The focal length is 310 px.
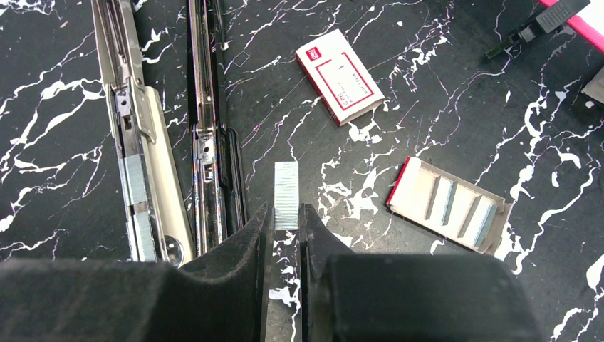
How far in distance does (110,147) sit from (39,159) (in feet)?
0.187

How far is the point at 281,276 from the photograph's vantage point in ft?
0.696

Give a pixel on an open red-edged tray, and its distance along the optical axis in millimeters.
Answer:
[451, 206], 211 millimeters

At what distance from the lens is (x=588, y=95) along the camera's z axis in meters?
0.231

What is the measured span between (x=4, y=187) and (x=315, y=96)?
251 mm

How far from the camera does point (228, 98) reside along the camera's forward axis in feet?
0.804

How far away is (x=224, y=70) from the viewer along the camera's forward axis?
0.251 m

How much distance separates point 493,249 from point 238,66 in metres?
0.228

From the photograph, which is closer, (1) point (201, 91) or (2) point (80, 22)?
(1) point (201, 91)

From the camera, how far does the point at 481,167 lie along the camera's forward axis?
0.731 ft

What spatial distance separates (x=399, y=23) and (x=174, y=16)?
0.192 m

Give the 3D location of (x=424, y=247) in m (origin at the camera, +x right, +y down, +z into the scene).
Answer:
(0.084, 0.051, 0.212)

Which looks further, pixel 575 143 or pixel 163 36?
pixel 163 36

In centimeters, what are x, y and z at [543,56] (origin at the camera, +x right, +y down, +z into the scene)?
(19.0, -9.3, 24.1)

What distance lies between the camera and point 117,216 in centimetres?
22.7

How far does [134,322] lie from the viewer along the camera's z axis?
3.0 centimetres

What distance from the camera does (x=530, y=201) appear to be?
0.708ft
